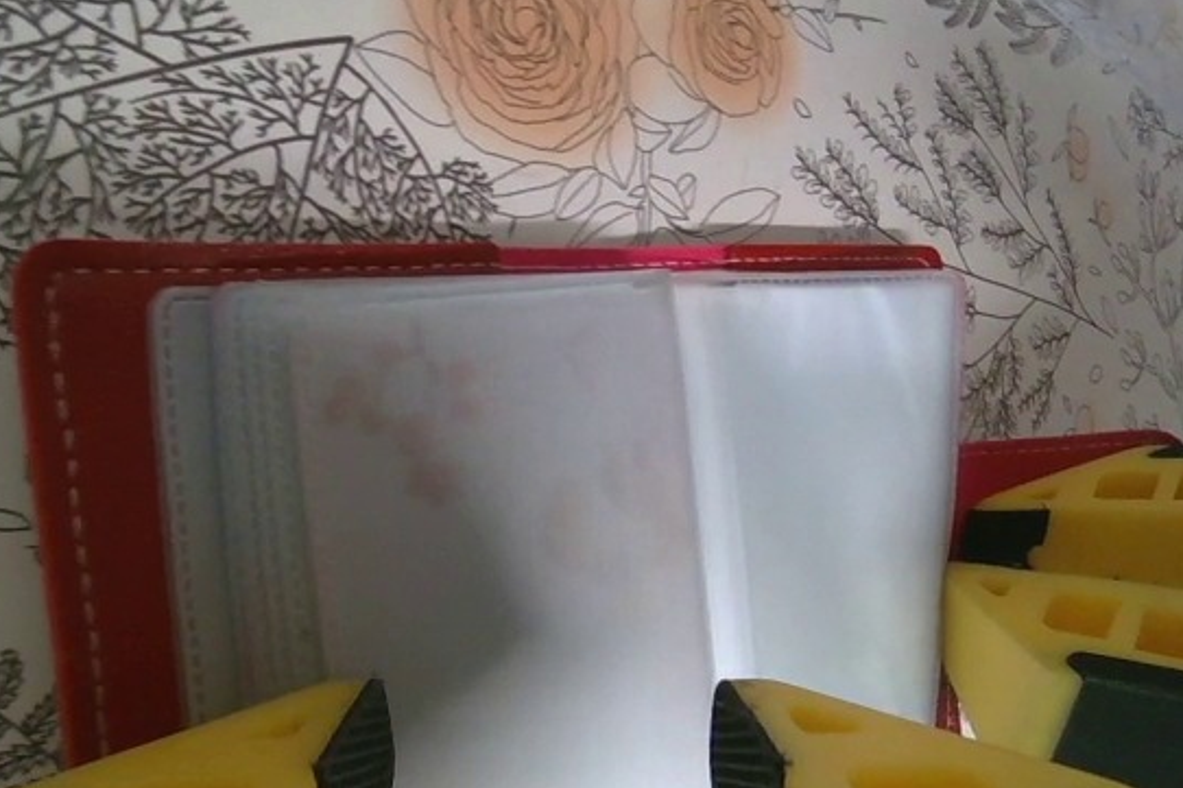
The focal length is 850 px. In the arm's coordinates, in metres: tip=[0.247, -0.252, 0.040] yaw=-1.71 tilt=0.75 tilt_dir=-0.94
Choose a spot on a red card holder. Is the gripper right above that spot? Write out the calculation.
Red card holder: pixel (84, 295)
Going straight down, the gripper lands at: (478, 685)
Offset right in the picture ≈ -0.044 m
Offset up in the picture ≈ 0.047 m
Picture right, in the arm's axes = (cos(yaw), sin(yaw)) = (cos(-1.71), sin(-1.71)) = (-0.139, -0.990)
Picture up, in the arm's axes = (-sin(yaw), cos(yaw)) = (0.990, -0.139)
Move = offset right * picture right + offset up * picture up = -0.044 * (-0.139, -0.990) + 0.047 * (0.990, -0.139) = (0.053, 0.037) m
New position = tip + move = (0.247, -0.252) + (0.053, 0.037) = (0.300, -0.215) m
Distance to move = sqrt(0.053^2 + 0.037^2) = 0.065 m
Lined up (within 0.02 m)? 0.065 >= 0.02, so no
